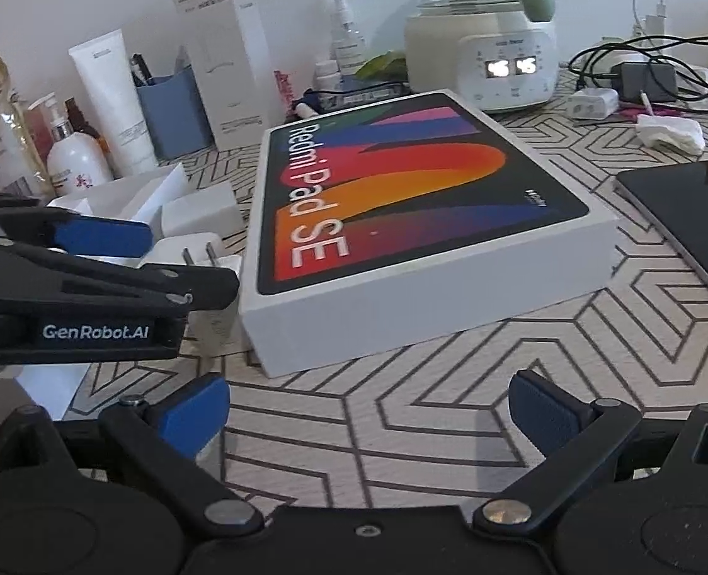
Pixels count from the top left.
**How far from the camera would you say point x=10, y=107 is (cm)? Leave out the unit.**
39.1

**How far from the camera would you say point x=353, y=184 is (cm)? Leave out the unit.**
27.2

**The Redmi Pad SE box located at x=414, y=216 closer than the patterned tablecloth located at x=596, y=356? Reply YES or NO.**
NO.

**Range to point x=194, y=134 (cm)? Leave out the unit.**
53.9

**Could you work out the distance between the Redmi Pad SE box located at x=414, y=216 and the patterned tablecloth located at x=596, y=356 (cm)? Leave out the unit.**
10.9

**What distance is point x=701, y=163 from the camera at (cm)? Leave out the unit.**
27.7

